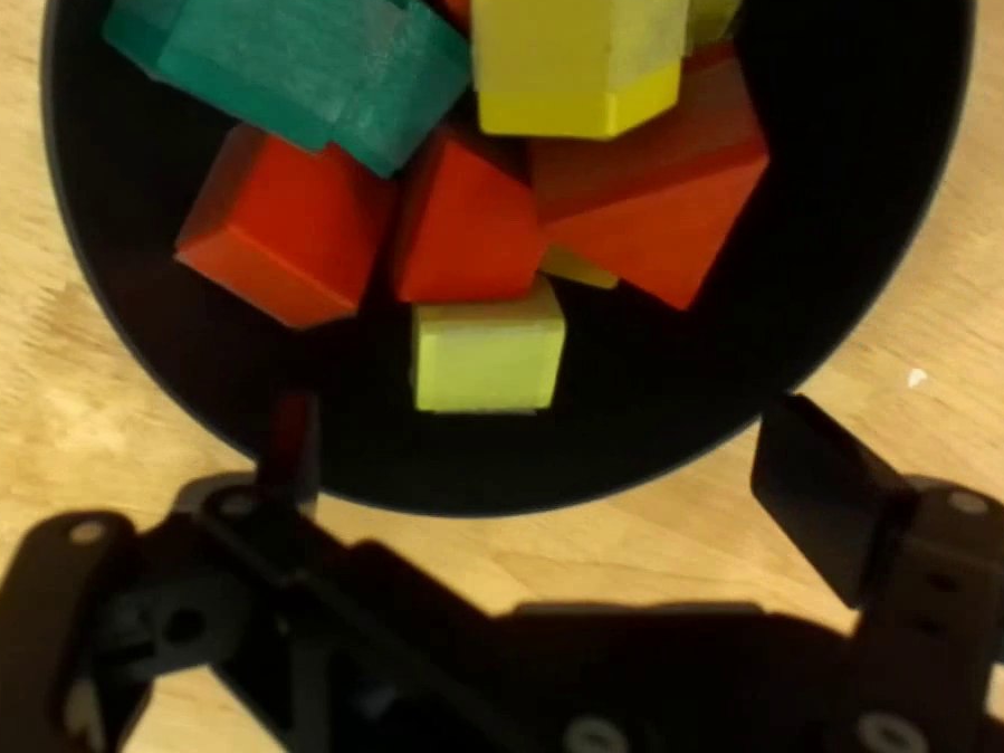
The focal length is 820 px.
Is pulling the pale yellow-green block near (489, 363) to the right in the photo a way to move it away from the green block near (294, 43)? yes
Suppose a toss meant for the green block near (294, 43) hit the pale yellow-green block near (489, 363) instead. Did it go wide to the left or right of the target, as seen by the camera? right
